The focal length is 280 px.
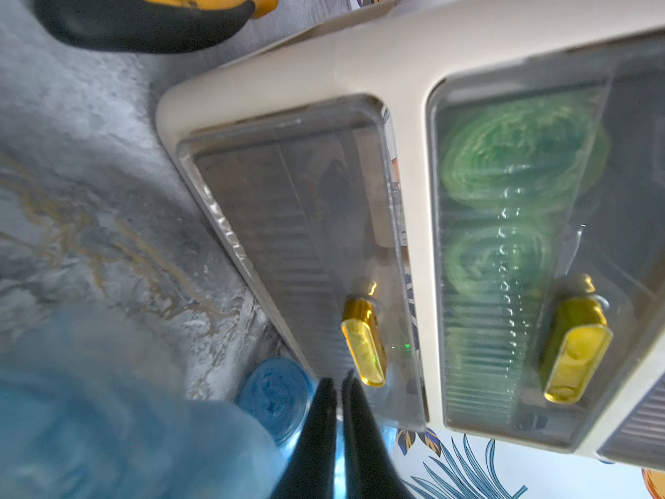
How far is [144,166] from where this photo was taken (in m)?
0.09

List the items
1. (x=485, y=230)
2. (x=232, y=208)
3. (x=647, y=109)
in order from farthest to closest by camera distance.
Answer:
(x=232, y=208) > (x=485, y=230) > (x=647, y=109)

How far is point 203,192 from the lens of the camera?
10.2 cm

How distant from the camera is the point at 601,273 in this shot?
0.08 m

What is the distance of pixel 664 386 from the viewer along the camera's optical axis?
99 mm

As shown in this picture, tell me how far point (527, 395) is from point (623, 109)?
0.374 ft

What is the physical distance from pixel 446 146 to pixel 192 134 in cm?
7.9

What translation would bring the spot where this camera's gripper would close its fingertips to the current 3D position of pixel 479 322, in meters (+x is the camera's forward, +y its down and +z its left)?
(0.011, -0.020, -0.054)

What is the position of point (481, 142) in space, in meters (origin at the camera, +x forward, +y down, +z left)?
(0.070, -0.026, -0.039)

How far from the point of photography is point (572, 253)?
0.272ft

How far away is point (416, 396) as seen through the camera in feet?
0.48

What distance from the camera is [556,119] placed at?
0.06m

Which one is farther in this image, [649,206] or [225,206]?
[225,206]

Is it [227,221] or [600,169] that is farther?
[227,221]

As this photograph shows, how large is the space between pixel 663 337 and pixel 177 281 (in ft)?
0.54

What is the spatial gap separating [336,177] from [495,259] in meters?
0.06

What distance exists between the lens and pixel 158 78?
0.318 ft

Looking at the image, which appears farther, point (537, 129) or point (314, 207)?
point (314, 207)

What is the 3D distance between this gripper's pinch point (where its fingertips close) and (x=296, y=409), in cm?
3.7

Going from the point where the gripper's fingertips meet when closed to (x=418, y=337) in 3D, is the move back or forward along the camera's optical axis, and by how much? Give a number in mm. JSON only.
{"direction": "forward", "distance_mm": 25}

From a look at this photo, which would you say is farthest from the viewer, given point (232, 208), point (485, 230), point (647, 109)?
point (232, 208)

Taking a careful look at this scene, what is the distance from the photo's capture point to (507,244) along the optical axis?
86 mm

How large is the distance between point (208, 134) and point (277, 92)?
2.8 centimetres

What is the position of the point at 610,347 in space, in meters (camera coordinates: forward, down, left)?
(0.095, 0.032, -0.097)

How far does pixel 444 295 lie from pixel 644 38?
0.08m

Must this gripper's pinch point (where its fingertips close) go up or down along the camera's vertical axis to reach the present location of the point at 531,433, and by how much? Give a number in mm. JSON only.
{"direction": "down", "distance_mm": 40}

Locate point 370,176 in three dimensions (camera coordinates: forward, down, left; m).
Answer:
(0.083, -0.021, -0.011)
